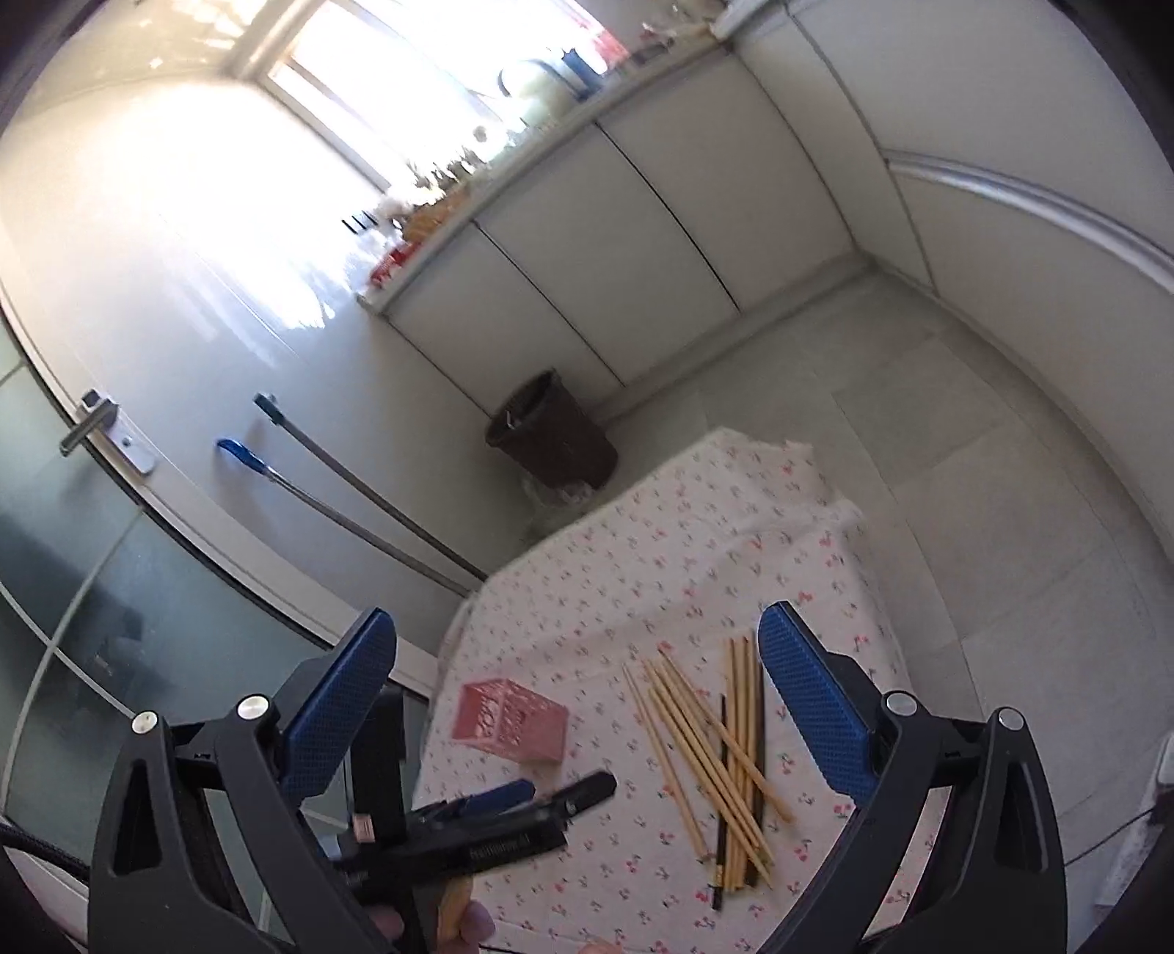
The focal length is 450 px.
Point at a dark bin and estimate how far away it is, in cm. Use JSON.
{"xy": [544, 428], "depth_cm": 109.8}
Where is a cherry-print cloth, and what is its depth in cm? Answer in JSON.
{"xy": [739, 525], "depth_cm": 47.4}
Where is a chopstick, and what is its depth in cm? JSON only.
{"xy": [646, 717], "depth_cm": 39.9}
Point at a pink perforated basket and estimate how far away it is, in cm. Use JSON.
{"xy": [503, 717], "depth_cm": 39.8}
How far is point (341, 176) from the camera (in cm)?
131.9
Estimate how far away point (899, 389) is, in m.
0.722
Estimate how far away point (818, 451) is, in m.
0.795
